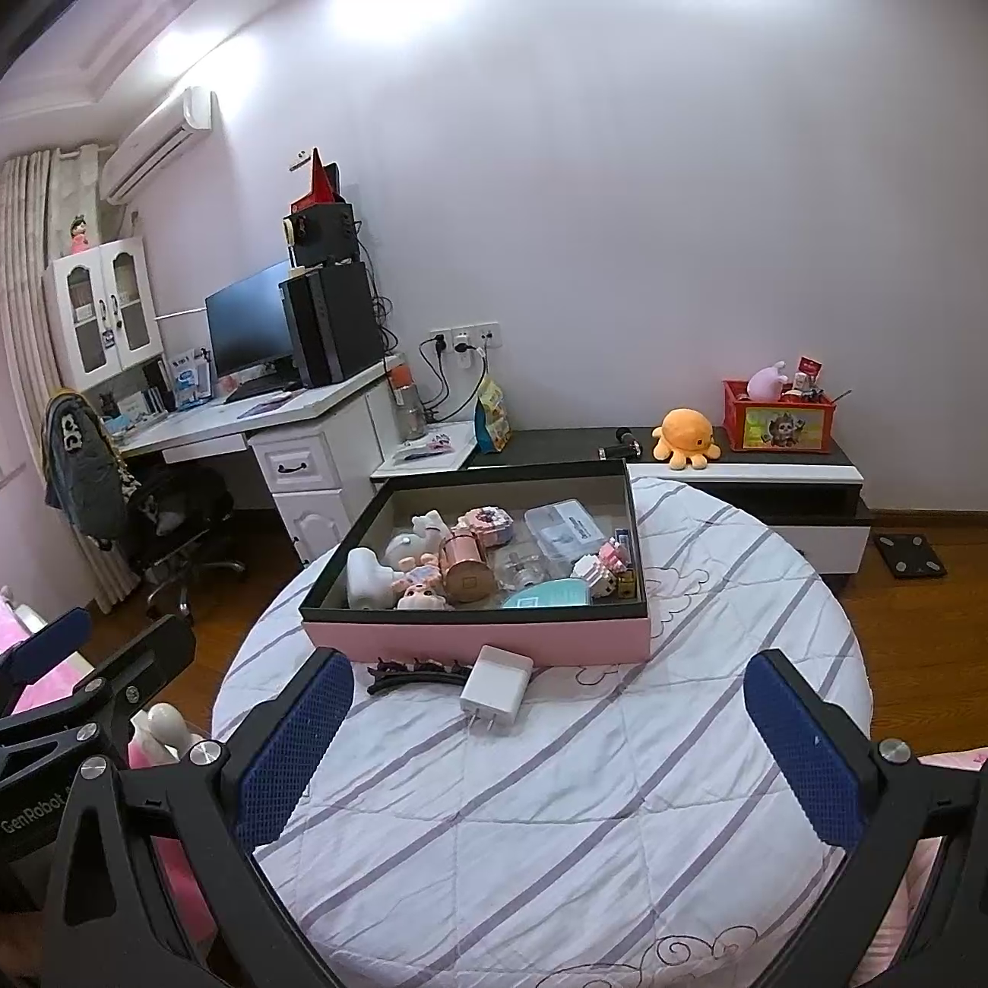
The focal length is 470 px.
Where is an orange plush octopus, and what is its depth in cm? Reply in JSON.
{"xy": [685, 435], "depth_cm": 123.2}
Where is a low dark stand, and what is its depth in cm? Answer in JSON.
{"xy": [751, 463], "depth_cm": 122.8}
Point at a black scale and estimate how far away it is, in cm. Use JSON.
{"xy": [910, 556], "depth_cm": 133.0}
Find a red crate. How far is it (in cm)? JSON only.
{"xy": [778, 416], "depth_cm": 122.7}
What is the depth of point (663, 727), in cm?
28.4
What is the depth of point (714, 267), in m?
1.229
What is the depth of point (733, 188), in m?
1.079
